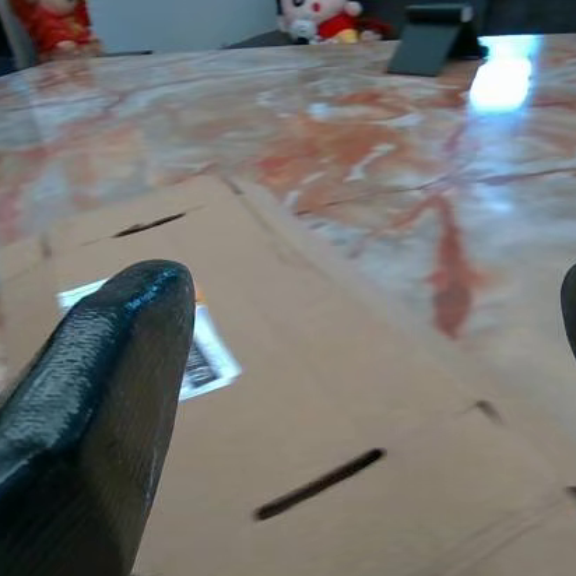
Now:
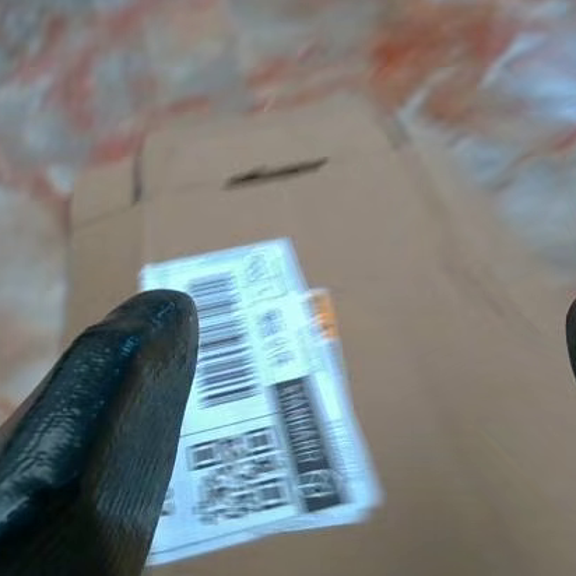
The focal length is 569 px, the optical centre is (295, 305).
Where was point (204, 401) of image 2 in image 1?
hidden
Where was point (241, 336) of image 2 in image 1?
hidden
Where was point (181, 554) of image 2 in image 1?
hidden
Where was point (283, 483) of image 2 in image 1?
hidden
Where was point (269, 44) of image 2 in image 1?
[173, 165]
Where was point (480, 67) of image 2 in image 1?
[344, 170]
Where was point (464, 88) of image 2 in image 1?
[330, 187]
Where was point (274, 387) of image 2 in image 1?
hidden
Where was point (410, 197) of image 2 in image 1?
[271, 269]
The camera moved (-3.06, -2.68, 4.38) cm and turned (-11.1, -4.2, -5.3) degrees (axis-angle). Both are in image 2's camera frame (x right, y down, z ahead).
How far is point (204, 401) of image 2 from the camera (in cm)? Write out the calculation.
Same point in image 1: hidden, so can't triangulate
Depth by eye ≈ 15.1 cm
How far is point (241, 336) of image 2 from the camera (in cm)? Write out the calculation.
Same point in image 1: hidden, so can't triangulate
Depth by eye ≈ 16.6 cm
